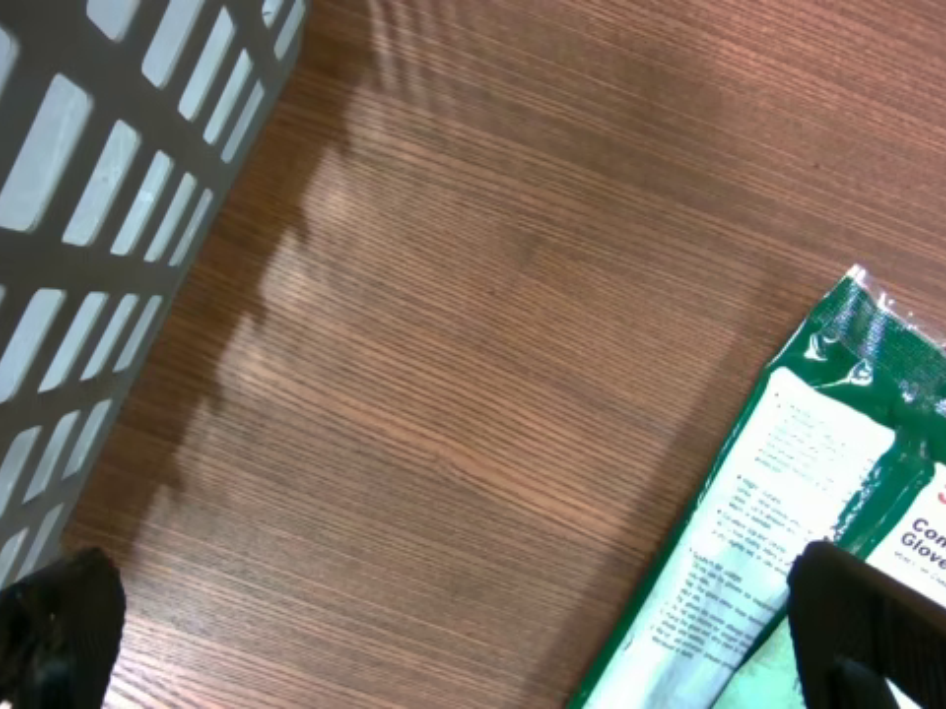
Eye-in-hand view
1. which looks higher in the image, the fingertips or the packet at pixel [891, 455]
The packet at pixel [891, 455]
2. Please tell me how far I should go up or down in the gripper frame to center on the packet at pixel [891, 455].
Down: 2.8 inches
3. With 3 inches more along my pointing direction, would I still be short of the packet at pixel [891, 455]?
Yes
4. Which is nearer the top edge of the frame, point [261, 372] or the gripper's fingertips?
Point [261, 372]
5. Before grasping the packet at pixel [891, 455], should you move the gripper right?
Yes
